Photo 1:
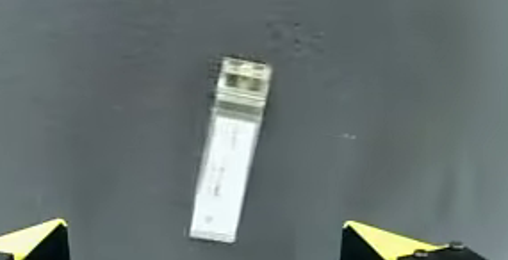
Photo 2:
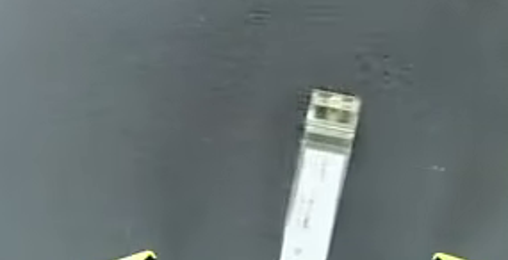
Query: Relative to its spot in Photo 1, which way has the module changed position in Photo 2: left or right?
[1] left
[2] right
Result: [2]
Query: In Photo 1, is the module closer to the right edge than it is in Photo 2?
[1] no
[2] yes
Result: [1]
